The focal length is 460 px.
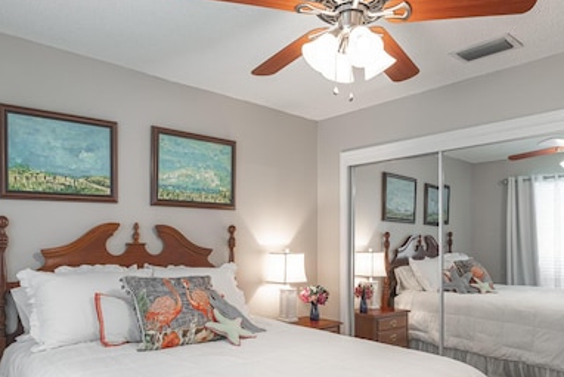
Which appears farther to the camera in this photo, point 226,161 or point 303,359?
point 226,161

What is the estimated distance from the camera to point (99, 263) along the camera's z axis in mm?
2976

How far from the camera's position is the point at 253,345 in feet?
7.75

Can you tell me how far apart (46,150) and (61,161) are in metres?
0.10

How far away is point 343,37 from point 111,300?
1756 millimetres

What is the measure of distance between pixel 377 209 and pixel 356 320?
0.98 m

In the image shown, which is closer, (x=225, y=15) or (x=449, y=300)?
(x=225, y=15)

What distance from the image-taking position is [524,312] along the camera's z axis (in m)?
2.92

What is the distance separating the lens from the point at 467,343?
126 inches

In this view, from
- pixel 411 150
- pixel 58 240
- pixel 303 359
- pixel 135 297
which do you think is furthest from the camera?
pixel 411 150

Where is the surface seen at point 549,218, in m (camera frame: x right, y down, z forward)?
(1.73, 0.19, 2.91)

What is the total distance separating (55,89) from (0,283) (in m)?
1.20

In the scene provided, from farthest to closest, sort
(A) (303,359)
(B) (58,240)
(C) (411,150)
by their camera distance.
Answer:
1. (C) (411,150)
2. (B) (58,240)
3. (A) (303,359)

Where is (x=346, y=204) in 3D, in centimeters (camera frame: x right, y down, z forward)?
(59, 16, 421)

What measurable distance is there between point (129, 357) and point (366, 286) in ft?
7.58

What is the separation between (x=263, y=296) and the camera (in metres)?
3.88

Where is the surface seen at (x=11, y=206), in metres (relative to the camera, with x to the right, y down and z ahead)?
(-1.56, 0.11, 2.76)

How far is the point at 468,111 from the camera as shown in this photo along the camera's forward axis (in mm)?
3349

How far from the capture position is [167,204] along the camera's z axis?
11.2 feet

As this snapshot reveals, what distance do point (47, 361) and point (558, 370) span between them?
2.89 meters

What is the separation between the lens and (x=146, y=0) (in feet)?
7.94

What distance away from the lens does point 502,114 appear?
124 inches

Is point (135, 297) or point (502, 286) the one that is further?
point (502, 286)
